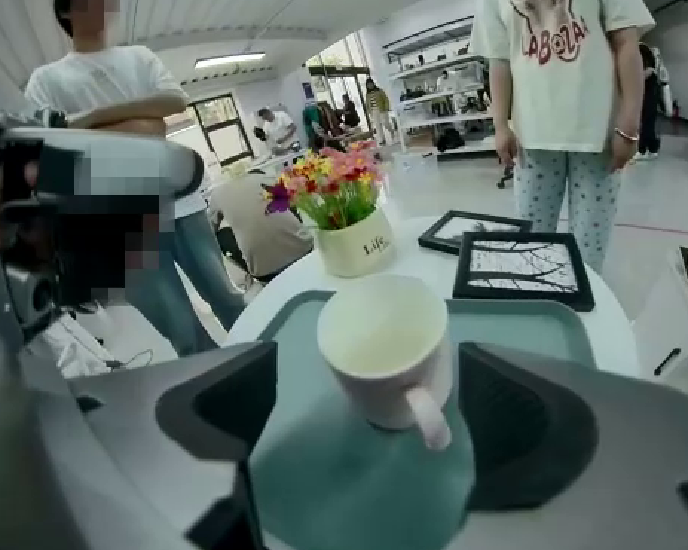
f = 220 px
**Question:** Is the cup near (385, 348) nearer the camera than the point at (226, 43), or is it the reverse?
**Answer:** The cup near (385, 348)

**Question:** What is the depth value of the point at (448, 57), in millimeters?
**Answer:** 1848mm

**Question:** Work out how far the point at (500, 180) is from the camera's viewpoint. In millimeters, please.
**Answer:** 1830mm

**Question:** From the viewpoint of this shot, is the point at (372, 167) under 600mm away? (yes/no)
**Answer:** Yes

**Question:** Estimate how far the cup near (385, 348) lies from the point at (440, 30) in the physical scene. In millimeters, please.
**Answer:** 3593mm

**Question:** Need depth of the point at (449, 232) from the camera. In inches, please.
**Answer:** 13.0in

